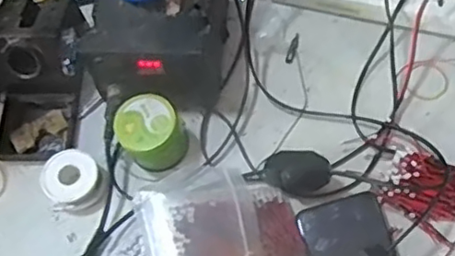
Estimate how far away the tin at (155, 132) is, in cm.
57.2
